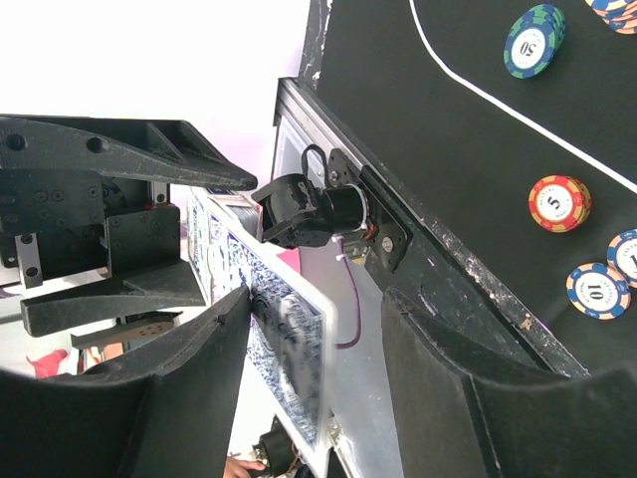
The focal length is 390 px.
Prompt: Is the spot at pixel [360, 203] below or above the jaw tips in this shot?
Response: above

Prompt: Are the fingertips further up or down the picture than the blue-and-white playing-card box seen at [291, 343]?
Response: up

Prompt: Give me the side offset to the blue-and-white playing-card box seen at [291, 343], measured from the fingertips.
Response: left by 0.7 cm

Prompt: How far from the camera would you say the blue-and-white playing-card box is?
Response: 12.4 cm

